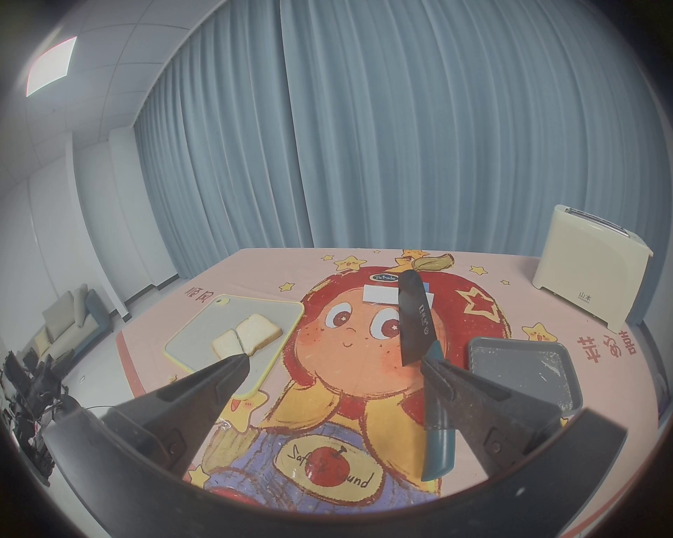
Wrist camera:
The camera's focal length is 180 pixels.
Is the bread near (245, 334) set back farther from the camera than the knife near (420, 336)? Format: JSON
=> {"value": true}
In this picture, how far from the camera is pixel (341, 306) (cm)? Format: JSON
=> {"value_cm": 32.0}
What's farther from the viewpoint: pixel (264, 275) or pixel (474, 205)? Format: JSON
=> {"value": "pixel (474, 205)"}
